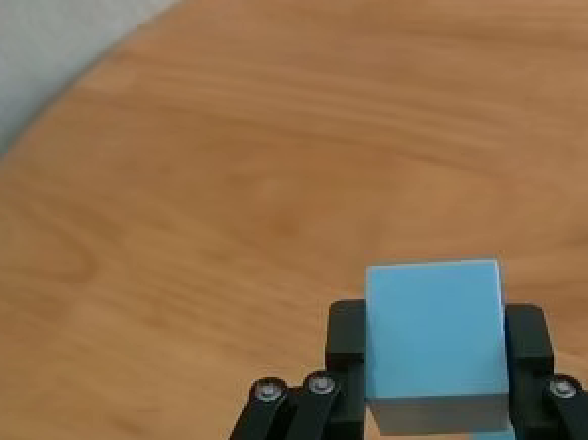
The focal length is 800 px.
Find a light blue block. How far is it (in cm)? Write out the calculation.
Location: (433, 346)
Opposite edges: (431, 263), (438, 432)
Apparent size = √((438 - 431)² + (432 - 263)²) = 169 px
Actual size ≈ 3.6 cm
Distance from the camera = focal length · actual size / apparent size = 800 · 3.6 / 169 = 17.0 cm
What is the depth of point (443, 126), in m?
0.408
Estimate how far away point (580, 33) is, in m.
0.425
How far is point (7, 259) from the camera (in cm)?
42.0
